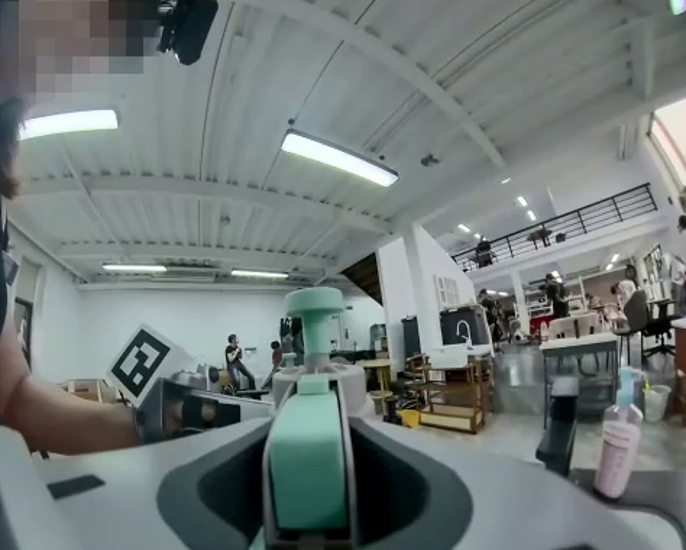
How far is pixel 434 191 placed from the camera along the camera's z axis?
287.9 cm

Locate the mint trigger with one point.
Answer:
(307, 460)

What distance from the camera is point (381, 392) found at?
2533mm

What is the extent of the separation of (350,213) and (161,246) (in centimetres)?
314.5

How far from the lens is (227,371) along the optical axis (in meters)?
3.67

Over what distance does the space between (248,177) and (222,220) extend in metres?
0.96

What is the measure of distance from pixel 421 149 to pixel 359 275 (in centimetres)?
310.8

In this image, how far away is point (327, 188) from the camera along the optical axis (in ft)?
8.80

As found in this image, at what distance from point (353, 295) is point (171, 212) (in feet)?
14.64

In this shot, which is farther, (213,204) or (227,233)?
(227,233)

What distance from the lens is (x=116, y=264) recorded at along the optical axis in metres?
2.84

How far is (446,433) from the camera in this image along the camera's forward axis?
5.652ft

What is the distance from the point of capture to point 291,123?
1711mm

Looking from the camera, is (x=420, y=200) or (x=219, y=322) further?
(x=219, y=322)

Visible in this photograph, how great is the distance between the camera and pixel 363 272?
4873 millimetres

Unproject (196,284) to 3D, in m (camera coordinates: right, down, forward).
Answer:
(-3.227, 0.123, 4.205)

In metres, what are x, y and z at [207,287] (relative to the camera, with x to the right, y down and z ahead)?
(-2.970, 0.200, 4.282)
